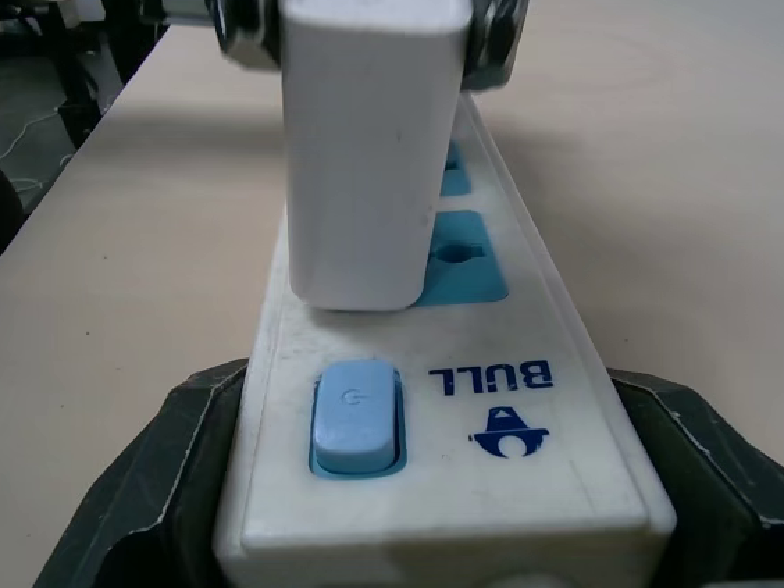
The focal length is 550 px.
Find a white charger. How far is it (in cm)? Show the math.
Location: (370, 148)
Opposite edges: (287, 152), (446, 152)
Size in pixels = 446 - 287 = 159 px
Actual size: about 2.1 cm
Depth = focal length * actual size / size in pixels = 550 * 2.1 / 159 = 7.3 cm
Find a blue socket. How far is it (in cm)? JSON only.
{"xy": [470, 259], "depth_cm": 10.1}
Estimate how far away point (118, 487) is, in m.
0.06
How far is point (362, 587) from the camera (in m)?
0.07
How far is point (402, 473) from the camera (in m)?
0.07
